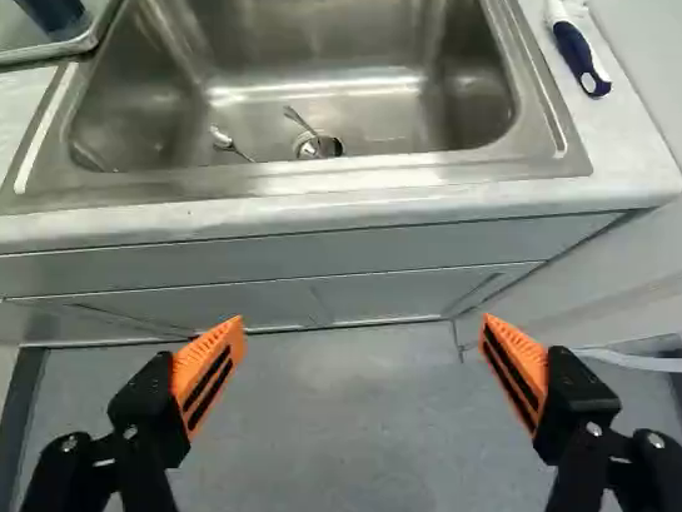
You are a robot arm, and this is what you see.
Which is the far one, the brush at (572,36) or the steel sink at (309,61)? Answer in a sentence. As for the brush at (572,36) and the steel sink at (309,61), the farther away is the steel sink.
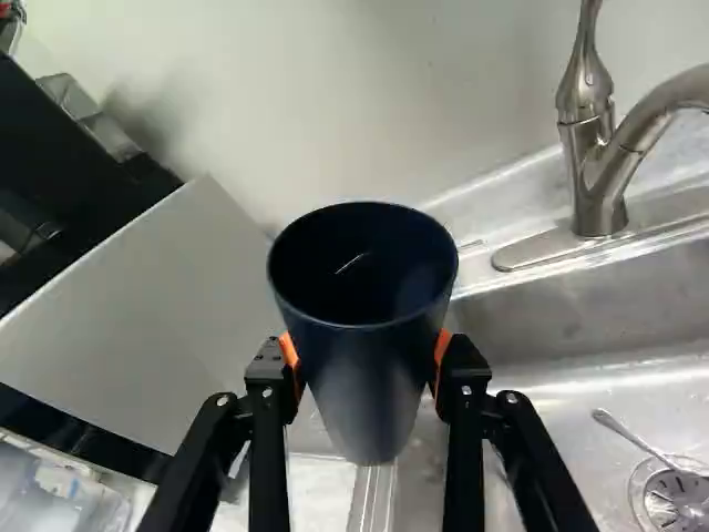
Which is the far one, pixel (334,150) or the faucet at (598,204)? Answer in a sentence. As for pixel (334,150) and the faucet at (598,204), the farther away is pixel (334,150).
